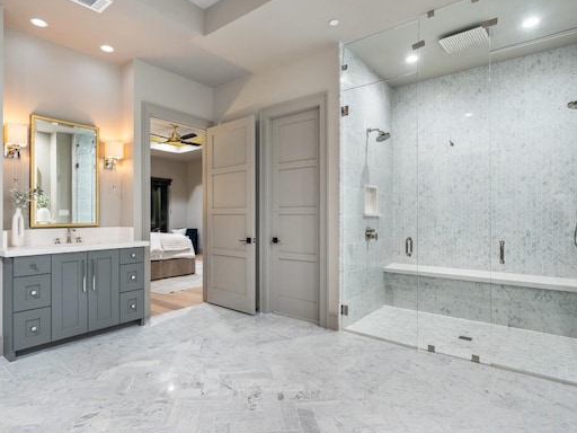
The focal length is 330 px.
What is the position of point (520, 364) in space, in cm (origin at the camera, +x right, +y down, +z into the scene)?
(179, 115, 270)

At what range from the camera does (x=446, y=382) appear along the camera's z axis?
8.00 ft

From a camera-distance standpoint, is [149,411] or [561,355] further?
[561,355]

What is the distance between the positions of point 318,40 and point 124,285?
10.5 ft

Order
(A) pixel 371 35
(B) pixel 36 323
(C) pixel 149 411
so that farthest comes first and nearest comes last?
(A) pixel 371 35 > (B) pixel 36 323 > (C) pixel 149 411

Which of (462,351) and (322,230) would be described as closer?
(462,351)

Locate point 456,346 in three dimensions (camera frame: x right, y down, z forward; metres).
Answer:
(1.47, 1.14, 3.02)

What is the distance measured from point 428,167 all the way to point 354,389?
2458mm

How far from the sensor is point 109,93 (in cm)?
379

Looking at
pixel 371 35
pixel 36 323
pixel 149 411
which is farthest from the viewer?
pixel 371 35

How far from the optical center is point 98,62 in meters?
3.69

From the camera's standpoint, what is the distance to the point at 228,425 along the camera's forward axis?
1.88 metres

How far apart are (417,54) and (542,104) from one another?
119cm

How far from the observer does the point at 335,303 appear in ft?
11.5

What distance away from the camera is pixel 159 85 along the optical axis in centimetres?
399

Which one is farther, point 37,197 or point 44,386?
point 37,197

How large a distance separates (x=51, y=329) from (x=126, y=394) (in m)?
1.20

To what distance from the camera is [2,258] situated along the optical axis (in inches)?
106

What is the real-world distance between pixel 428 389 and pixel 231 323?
2.10 metres

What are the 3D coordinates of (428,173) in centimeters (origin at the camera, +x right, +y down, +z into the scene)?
(152, -47, 373)

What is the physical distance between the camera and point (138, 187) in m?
3.73

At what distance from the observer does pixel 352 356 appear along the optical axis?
285 cm

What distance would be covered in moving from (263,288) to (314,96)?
2308 millimetres
